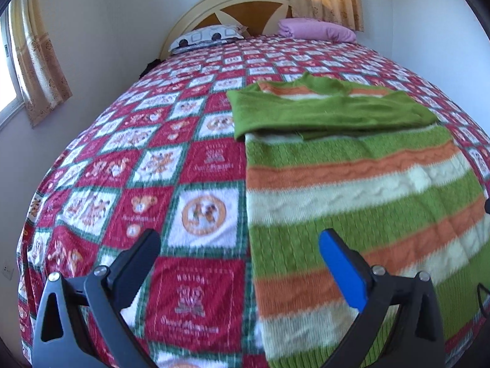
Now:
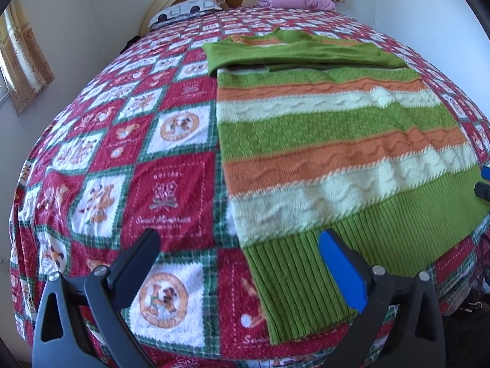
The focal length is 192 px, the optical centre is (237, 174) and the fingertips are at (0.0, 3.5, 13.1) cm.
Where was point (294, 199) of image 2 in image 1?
[322, 321]
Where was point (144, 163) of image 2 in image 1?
[165, 257]
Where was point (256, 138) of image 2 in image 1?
[291, 250]
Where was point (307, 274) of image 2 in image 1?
out of view
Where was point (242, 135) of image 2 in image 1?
[276, 245]
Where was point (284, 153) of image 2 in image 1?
[319, 270]
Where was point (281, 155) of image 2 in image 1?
[315, 272]
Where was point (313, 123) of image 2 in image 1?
[351, 227]
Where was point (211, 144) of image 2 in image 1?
[240, 250]
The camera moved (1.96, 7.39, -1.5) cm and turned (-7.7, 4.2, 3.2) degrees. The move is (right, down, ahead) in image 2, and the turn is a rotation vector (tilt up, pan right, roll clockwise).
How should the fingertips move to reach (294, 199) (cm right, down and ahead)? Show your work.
Match in image 1: (322, 321)
Lens distortion: too large to triangulate
Estimated depth ≈ 13.6 cm
Right of the camera ≈ 4.2 cm
Down from the camera ≈ 1.8 cm
Offset = (right, down, depth) - fingertips = (4.2, 1.8, 13.6) - (0.0, 3.5, 13.1) = (4.2, -1.7, 0.5) cm
Between the fingers? maybe
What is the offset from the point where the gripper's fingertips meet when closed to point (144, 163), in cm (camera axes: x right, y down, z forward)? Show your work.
Match in image 1: (165, 257)
Lens distortion: too large to triangulate
Estimated depth ≈ 18.5 cm
Right of the camera ≈ -9.8 cm
Down from the camera ≈ -1.2 cm
Offset = (right, down, depth) - fingertips = (-9.8, -1.2, 18.5) - (0.0, 3.5, 13.1) = (-9.8, -4.7, 5.4) cm
Between the fingers? no
